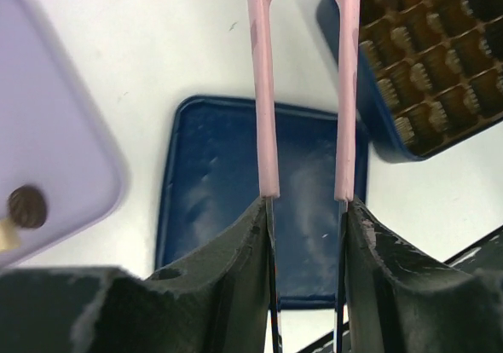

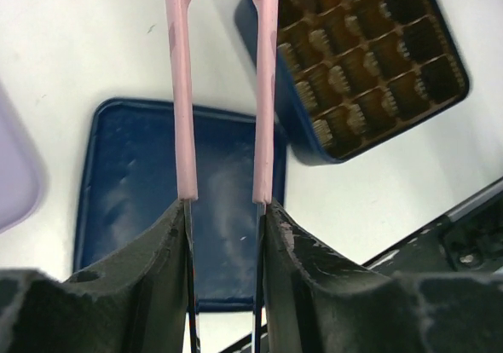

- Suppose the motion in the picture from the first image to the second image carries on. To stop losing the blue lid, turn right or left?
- Left.
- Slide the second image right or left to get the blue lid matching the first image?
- Right.
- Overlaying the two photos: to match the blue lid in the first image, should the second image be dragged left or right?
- Right.
